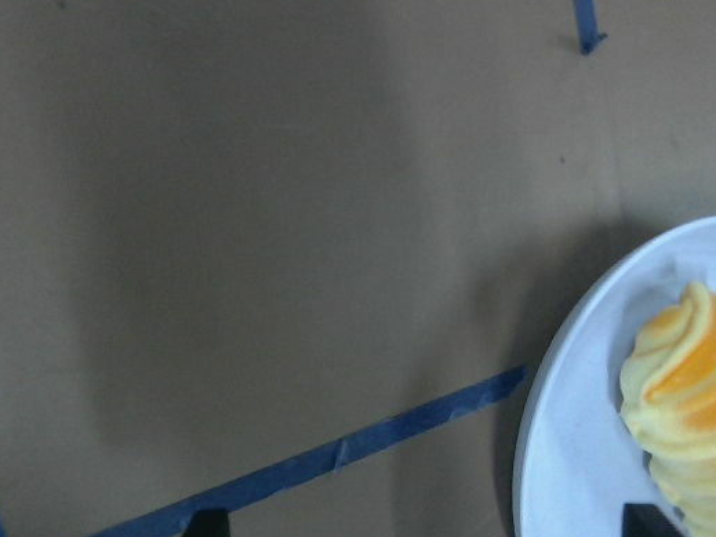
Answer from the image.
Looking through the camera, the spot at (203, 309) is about 197 mm away.
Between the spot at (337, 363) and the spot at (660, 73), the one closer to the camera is the spot at (337, 363).
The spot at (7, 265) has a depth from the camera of 176 mm.
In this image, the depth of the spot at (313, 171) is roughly 208 mm.
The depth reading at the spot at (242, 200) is 200 mm.
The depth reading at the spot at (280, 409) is 208 mm.
